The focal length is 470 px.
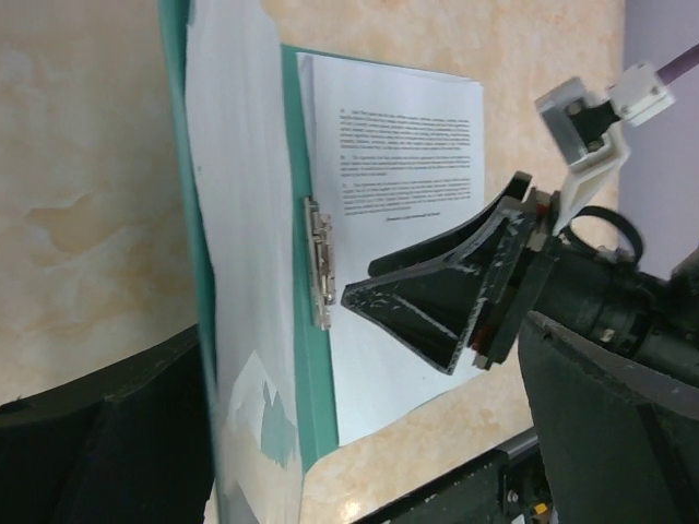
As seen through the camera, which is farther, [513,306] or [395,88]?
[395,88]

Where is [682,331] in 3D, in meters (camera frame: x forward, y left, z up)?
(0.208, -0.155, -0.032)

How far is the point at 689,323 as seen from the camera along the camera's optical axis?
0.199 meters

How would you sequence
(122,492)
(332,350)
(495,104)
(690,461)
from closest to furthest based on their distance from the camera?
(690,461), (122,492), (332,350), (495,104)

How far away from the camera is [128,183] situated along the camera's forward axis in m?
0.270

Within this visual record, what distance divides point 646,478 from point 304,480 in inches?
12.84

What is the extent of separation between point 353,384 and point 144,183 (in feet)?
0.719

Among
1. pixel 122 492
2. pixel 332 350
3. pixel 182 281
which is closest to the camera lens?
pixel 122 492

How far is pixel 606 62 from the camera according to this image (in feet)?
2.296

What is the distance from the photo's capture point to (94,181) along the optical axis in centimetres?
26.0

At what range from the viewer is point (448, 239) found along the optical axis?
304 mm

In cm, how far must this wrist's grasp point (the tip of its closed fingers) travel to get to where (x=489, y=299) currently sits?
10.8

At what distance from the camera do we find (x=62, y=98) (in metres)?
0.249

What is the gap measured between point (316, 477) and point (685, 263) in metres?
0.295

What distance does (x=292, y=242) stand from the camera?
34.3 centimetres

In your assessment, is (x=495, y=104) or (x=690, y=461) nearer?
(x=690, y=461)

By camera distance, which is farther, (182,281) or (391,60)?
(391,60)

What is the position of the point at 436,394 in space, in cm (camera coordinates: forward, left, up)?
(46.0, -8.6, -13.1)

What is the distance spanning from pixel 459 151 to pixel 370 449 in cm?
29.3

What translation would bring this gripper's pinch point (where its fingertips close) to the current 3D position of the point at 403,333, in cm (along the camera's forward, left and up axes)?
(12.9, -2.3, -2.3)

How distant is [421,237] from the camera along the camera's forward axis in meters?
0.435

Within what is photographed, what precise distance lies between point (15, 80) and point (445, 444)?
44.7 cm

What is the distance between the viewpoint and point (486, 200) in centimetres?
50.1

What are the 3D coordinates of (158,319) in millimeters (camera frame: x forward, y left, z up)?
(285, 112, -34)

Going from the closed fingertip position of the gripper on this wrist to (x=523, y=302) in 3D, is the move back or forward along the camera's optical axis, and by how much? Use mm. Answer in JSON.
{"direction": "forward", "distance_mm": 89}

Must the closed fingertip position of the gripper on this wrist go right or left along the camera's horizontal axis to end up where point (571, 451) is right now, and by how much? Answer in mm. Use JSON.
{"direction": "right", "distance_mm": 41}

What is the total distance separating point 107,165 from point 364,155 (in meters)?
0.190
